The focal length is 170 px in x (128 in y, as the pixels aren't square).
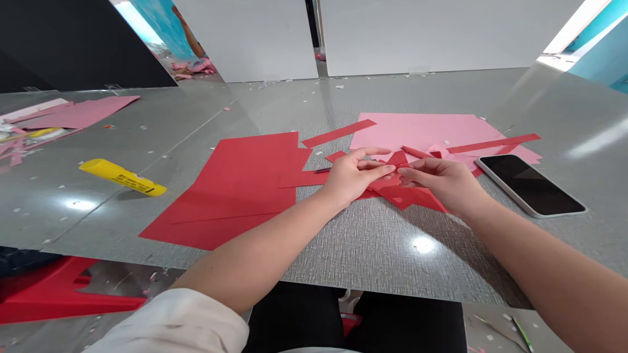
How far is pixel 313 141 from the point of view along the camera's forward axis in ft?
1.411

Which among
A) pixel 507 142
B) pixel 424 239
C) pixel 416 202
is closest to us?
pixel 424 239

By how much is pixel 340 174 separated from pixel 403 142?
0.252 m

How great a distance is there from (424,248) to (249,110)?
68.3 centimetres

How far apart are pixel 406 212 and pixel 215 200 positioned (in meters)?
0.326

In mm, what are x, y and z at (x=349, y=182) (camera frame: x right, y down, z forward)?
(45, 10, 209)

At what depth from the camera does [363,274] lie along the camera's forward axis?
209 mm

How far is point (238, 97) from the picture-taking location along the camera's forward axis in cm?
72.0

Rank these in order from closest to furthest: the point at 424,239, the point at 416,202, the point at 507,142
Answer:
the point at 424,239 → the point at 416,202 → the point at 507,142

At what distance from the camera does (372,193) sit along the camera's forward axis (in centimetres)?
28.8

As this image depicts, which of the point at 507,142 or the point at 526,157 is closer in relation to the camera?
the point at 526,157

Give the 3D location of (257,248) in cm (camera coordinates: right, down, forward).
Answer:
(-5.8, 10.0, 19.1)

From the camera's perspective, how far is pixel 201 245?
28.2cm

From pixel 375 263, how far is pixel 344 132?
37.1cm

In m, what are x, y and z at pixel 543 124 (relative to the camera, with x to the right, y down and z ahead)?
(1.054, -0.319, 0.669)

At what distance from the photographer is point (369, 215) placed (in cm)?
26.3

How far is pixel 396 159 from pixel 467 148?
0.796ft

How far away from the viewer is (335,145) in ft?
1.327

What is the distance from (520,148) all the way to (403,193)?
297mm

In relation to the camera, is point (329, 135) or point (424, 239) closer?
point (424, 239)

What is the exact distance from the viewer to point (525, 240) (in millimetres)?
138

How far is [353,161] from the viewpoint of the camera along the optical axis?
0.225 meters

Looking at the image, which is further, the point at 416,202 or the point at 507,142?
the point at 507,142
